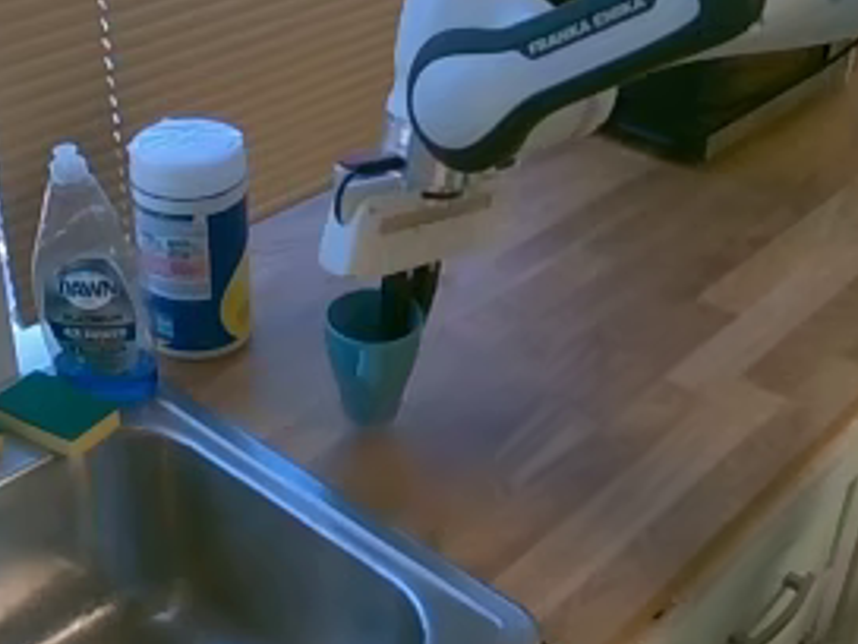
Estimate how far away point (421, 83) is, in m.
0.867
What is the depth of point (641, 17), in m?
0.778
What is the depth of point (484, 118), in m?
0.844
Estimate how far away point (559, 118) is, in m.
0.887
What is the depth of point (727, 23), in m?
0.755
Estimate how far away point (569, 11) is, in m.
0.805
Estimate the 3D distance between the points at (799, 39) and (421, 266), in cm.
38.0
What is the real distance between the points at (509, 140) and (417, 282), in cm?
24.7
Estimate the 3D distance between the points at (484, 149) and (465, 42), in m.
0.073
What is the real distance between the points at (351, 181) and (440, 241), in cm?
12.1
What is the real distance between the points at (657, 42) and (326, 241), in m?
0.318
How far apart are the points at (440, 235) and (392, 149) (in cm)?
9.5
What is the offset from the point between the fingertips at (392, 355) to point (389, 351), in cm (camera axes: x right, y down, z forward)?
-0.4, -0.3, -1.0
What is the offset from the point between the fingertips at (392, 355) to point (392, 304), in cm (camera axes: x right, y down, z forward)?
-0.3, -4.5, -3.6
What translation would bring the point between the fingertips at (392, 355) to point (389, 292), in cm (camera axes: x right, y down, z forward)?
-0.6, -5.6, -3.9
